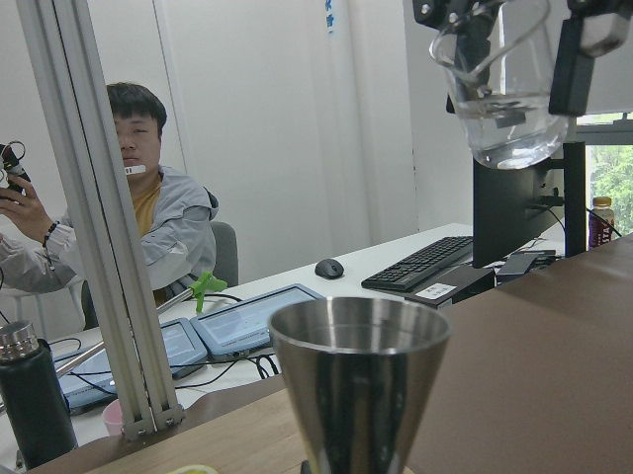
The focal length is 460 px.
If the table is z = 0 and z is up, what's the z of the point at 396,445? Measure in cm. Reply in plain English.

It's 19.8 cm up.

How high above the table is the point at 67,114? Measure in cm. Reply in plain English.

It's 35.7 cm up.

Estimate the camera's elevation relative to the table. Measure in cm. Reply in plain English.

It's 34.9 cm up.

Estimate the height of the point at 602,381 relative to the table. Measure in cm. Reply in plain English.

It's 0.0 cm up.

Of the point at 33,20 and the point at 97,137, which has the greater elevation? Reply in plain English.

It's the point at 33,20.

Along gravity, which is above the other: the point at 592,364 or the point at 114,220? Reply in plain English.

It's the point at 114,220.

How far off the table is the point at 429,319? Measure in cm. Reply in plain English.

Its height is 23.1 cm.

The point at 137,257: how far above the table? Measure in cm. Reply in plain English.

It's 19.9 cm up.

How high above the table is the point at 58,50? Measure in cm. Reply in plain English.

It's 41.8 cm up.

